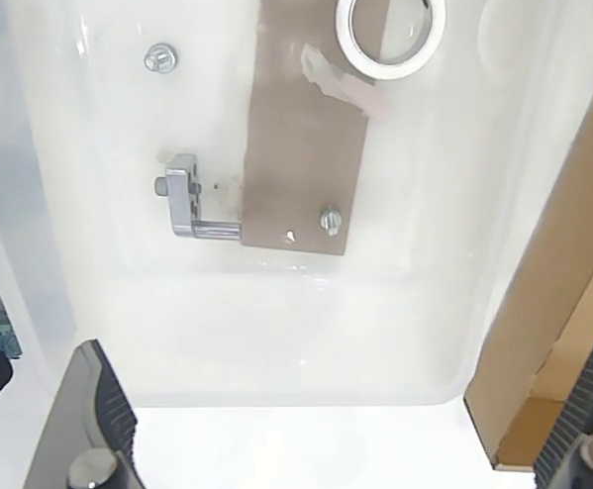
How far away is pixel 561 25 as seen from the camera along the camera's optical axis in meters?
0.235

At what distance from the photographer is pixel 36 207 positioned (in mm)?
267

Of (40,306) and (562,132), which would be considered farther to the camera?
(562,132)

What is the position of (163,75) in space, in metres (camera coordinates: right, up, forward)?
(-0.061, 0.080, 0.243)

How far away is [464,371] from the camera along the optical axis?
215mm

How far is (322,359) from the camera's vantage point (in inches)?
12.83

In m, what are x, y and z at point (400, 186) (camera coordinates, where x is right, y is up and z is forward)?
(0.061, 0.032, 0.269)

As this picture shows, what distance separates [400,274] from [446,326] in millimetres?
56

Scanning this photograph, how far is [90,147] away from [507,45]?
21.4cm

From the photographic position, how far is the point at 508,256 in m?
0.295

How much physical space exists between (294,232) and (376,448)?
210 mm

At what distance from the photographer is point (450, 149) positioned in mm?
261

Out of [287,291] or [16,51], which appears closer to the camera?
[16,51]

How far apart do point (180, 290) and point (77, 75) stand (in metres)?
0.127

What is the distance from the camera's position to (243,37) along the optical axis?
23.5 centimetres

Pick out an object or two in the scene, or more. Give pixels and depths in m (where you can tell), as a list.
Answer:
- brown strip (324, 9): 0.230 m
- screw (330, 218): 0.273 m
- white ring (392, 19)
- hex bolt (161, 55): 0.229 m
- metal bracket (188, 207): 0.245 m

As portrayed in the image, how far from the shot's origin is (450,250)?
28.9 cm
